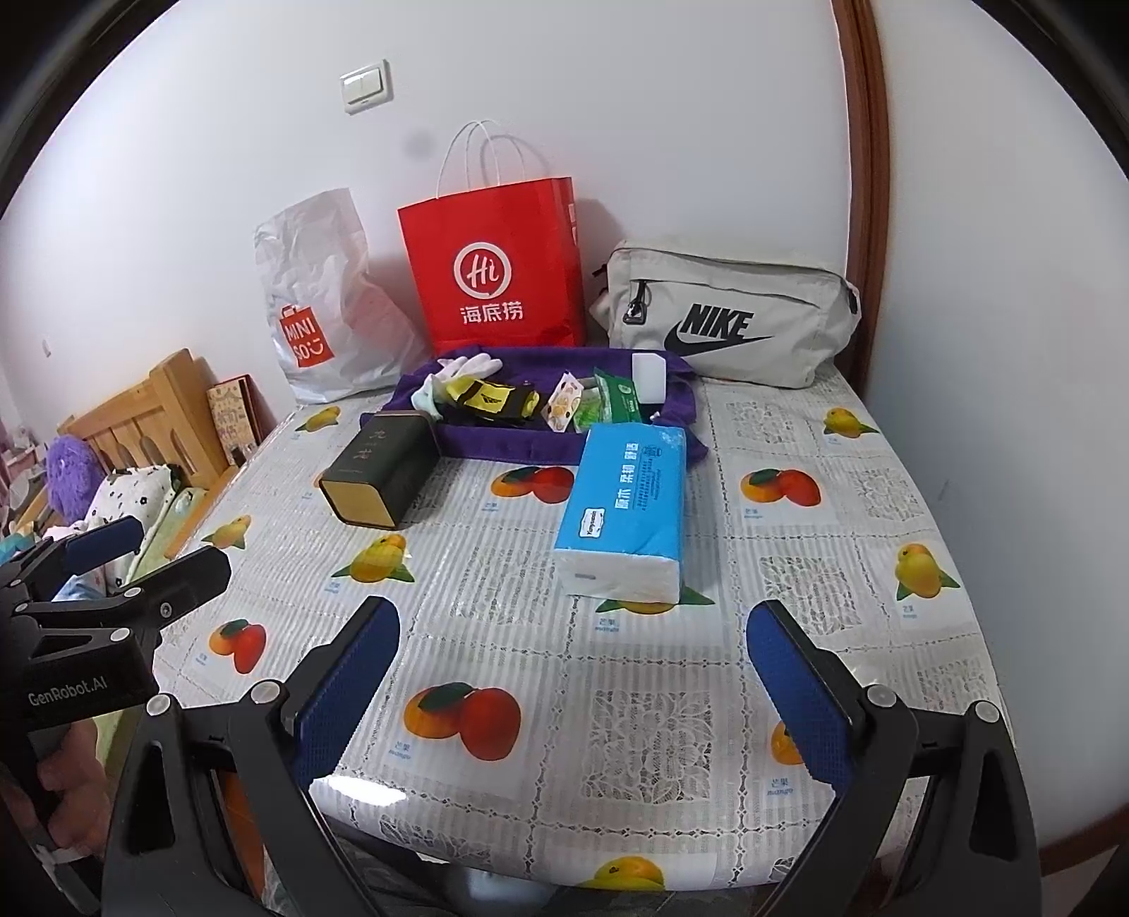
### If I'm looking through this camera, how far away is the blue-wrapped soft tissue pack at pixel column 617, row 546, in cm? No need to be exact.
about 29 centimetres

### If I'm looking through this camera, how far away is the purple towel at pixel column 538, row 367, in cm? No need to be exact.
about 61 centimetres

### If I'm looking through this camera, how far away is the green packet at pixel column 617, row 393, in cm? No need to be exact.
about 49 centimetres

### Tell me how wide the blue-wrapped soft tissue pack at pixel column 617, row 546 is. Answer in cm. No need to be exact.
about 9 centimetres

